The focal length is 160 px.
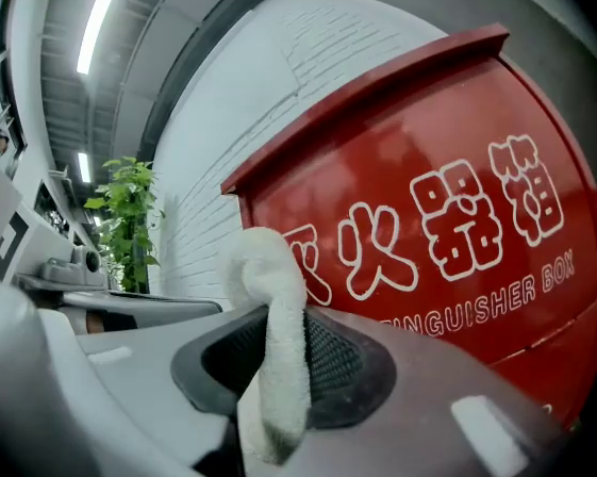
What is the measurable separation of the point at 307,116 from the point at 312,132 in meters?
0.015

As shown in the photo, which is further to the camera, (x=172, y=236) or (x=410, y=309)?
(x=172, y=236)

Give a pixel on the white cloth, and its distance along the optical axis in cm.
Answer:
[268,279], 10.3 cm

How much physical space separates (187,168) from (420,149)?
124.2cm

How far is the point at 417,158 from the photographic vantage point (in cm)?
8.7

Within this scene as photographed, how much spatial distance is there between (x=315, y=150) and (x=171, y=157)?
71.98 inches

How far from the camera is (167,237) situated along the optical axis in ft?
3.668

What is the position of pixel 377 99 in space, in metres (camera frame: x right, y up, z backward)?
(0.067, 0.112, -0.098)

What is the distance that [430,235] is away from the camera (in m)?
0.084

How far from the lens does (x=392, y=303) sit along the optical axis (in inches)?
3.73

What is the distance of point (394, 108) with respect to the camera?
0.301ft

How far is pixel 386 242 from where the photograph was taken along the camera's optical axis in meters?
0.099

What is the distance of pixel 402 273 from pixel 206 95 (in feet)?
5.158

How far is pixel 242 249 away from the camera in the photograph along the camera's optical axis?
10.5cm

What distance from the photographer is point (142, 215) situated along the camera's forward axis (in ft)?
2.887

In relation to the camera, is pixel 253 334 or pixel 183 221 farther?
pixel 183 221

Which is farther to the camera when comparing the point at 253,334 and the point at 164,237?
the point at 164,237

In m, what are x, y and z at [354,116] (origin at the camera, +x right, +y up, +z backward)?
(0.049, 0.101, -0.110)
